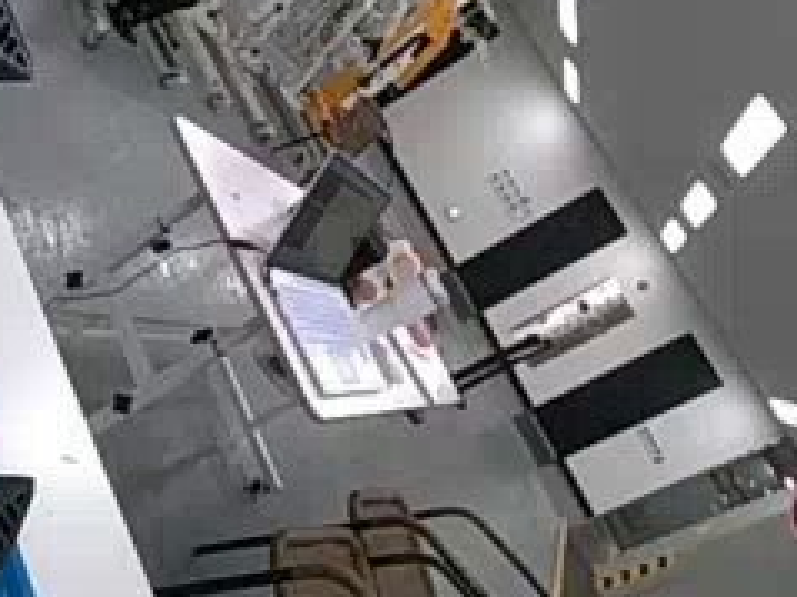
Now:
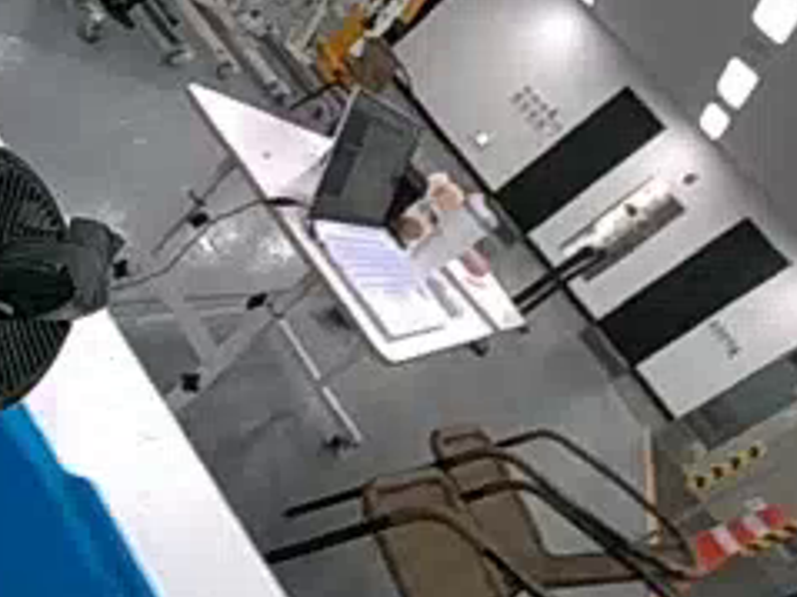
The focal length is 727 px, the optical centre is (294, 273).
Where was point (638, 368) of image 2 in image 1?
[566, 460]
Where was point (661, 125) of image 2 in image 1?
[624, 229]
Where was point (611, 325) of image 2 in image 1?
[546, 414]
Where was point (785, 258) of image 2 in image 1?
[719, 378]
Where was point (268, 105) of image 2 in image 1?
[249, 145]
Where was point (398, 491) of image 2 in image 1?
[307, 546]
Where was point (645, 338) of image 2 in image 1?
[576, 432]
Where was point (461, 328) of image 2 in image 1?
[397, 396]
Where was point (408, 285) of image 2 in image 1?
[352, 345]
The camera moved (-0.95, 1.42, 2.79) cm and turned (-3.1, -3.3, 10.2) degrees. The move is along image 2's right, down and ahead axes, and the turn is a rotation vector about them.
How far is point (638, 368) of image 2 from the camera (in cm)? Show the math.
In image 1: (566, 460)
Lens distortion: small
Without the rotation = (566, 460) rotated by (3.1, 3.3, -10.2) degrees = (637, 368)
Disparity in x = 637 - 638 = -1 px, too small to triangulate
Depth by eye ~ 897.0 cm
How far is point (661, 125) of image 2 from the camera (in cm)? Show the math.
In image 1: (624, 229)
Lens distortion: small
Without the rotation = (624, 229) rotated by (3.1, 3.3, -10.2) degrees = (661, 124)
Disparity in y = 124 - 125 = -1 px, too small to triangulate
Depth by eye ~ 822.2 cm
